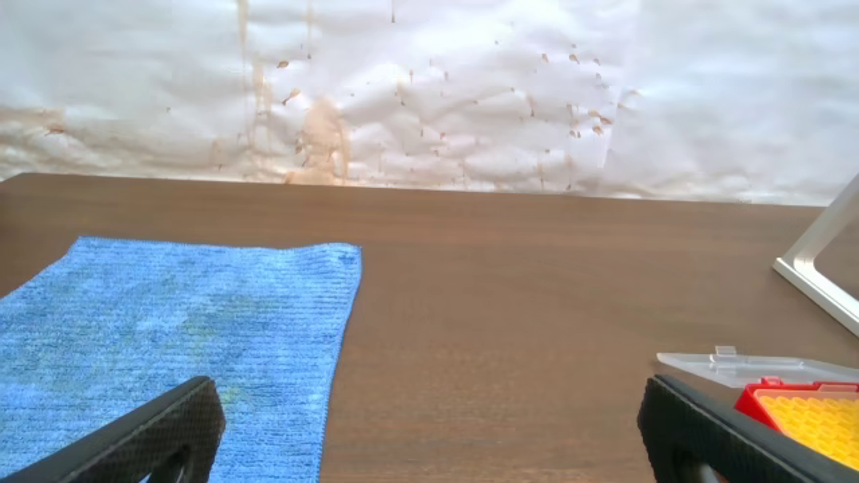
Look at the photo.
Which direction, right or left, gets the cloth at pixel (x=160, y=334) over to the tip box at pixel (x=805, y=411)? right
In screen terms, is the tip box at pixel (x=805, y=411) up or down from the cloth at pixel (x=160, y=334)? down
